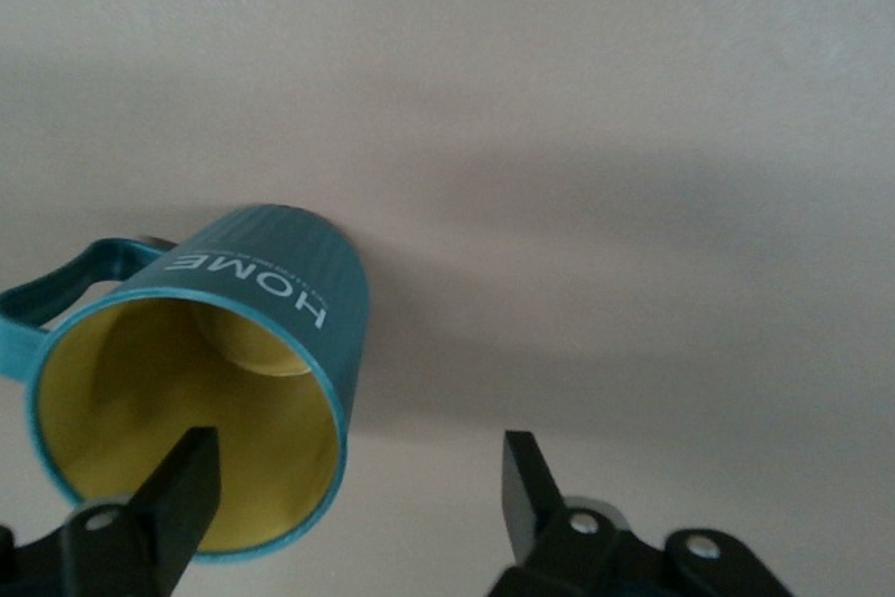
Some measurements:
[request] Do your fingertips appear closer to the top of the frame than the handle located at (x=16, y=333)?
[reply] no
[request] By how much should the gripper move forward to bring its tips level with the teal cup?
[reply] ~8.3 centimetres
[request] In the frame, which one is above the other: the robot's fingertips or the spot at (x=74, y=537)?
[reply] the robot's fingertips
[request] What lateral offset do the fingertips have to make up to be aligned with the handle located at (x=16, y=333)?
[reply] left by 9.2 centimetres
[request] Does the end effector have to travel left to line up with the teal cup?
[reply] yes
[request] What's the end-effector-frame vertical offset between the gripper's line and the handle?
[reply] up by 3.4 centimetres
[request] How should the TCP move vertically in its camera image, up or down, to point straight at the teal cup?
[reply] up
